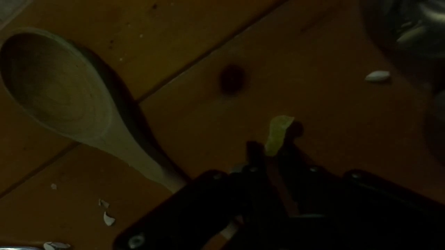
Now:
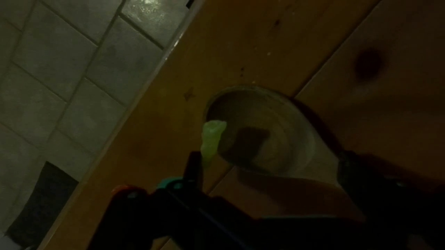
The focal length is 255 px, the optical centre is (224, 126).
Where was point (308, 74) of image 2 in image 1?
[175, 71]
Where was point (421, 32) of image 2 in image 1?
[283, 66]
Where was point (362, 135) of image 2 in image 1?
[213, 146]
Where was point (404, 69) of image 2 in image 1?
[261, 96]
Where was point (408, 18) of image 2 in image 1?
[274, 48]
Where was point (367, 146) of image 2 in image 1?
[216, 157]
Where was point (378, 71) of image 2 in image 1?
[239, 90]
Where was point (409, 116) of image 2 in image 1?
[257, 140]
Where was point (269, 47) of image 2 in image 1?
[143, 29]
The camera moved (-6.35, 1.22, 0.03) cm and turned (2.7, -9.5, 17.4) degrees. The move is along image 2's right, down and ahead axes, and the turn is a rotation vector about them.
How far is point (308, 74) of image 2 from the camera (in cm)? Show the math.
Same point in image 1: (175, 71)
Lens distortion: small
With the camera's turn undone = (175, 71) rotated by (-2.7, 9.5, -17.4) degrees = (206, 95)
Shift in x = 206 - 308 = -102 px
Pixels from centre = 206 - 224 = -18 px
Depth = (focal length × move right - pixels from centre × move ahead) / shift = (255 × (-6.35) - (-18) × 0.03) / (-102) = (-1619.25 - (-0.54)) / (-102) = -1618.71 / (-102) = 15.9 cm
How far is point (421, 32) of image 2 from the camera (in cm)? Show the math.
Same point in image 1: (283, 66)
Lens distortion: small
With the camera's turn undone = (283, 66) rotated by (-2.7, 9.5, -17.4) degrees = (308, 54)
Shift in x = 308 - 421 = -113 px
Pixels from centre = 308 - 224 = 84 px
Depth = (focal length × move right - pixels from centre × move ahead) / shift = (255 × (-6.35) - 84 × 0.03) / (-113) = (-1619.25 - 2.52) / (-113) = -1621.77 / (-113) = 14.4 cm
